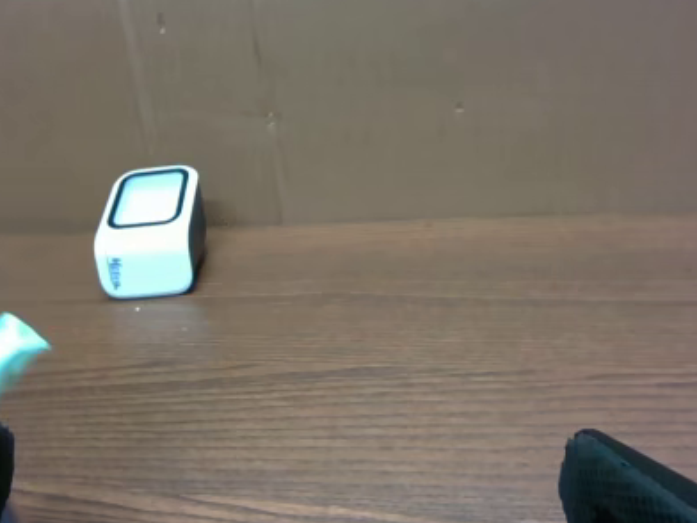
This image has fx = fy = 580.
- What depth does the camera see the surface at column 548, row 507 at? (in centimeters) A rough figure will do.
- Somewhere near 30 centimeters.
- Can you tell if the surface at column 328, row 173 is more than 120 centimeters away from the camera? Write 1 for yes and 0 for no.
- 0
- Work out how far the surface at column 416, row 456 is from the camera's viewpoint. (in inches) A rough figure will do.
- Close to 13 inches.
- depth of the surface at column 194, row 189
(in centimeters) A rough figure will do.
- It's 54 centimeters away.
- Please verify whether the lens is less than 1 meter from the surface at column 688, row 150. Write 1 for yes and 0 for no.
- 1
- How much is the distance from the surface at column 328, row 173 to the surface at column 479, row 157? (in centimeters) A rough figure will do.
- Looks like 15 centimeters.
